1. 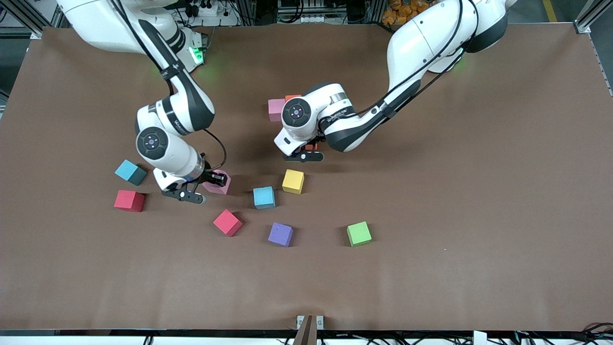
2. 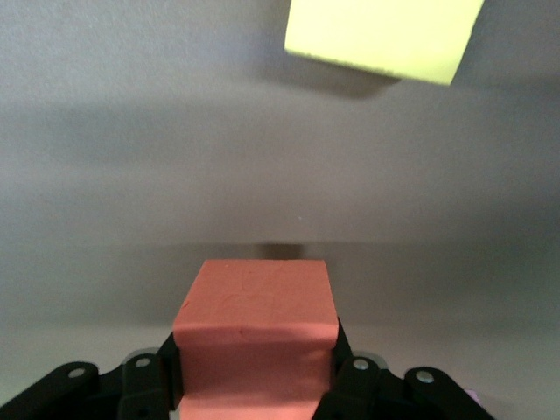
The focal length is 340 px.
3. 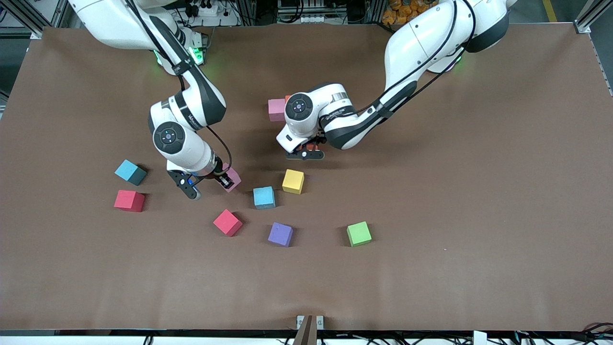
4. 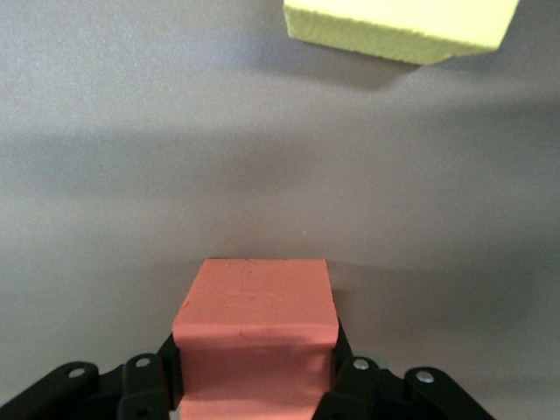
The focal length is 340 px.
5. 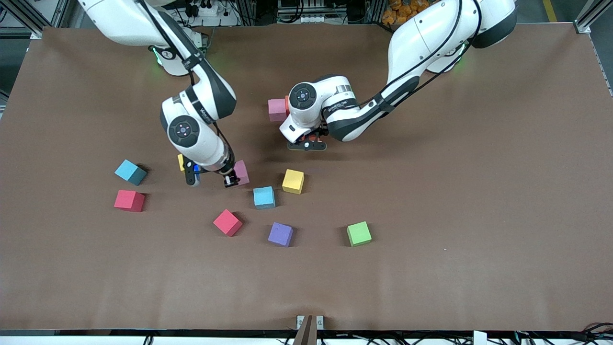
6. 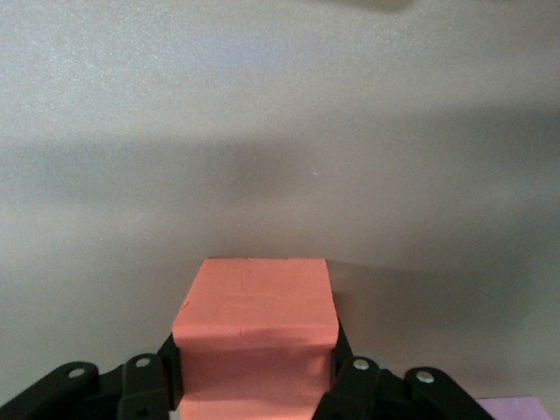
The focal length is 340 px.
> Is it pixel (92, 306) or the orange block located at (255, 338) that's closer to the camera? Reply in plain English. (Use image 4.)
The orange block located at (255, 338), I think.
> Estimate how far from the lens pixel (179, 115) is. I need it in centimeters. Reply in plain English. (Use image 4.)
The depth is 15.4 cm.
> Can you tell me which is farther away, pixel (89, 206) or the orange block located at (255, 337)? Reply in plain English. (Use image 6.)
Pixel (89, 206) is further.
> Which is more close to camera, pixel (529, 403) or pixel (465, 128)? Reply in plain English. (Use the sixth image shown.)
It's pixel (465, 128).
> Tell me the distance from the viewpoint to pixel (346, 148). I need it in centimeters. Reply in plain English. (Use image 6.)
Pixel (346, 148) sits about 15.5 cm away.
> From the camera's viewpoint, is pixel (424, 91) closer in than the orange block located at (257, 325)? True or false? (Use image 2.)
False.
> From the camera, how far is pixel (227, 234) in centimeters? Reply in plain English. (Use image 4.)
About 17.2 cm.
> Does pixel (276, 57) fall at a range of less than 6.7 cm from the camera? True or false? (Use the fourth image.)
False.
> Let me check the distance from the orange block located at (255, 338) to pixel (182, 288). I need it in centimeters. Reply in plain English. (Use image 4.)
approx 7.8 cm
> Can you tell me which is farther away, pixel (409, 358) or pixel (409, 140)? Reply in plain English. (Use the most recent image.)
I think pixel (409, 358).
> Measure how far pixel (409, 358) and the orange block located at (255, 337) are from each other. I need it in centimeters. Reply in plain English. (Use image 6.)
That's roughly 11.6 cm.
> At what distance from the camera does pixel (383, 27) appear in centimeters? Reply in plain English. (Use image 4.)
That's 9.0 cm.
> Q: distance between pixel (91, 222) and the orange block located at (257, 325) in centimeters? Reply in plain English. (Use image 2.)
roughly 14.3 cm
